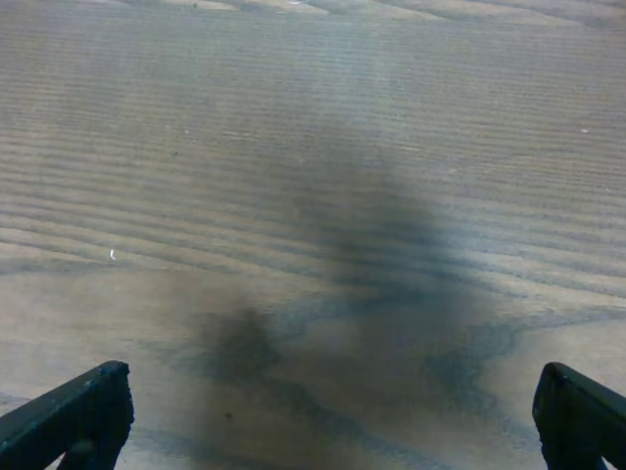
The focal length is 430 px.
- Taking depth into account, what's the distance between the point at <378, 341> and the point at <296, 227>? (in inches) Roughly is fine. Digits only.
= 3
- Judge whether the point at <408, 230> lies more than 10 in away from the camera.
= No
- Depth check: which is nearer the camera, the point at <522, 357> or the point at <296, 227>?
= point at <522, 357>
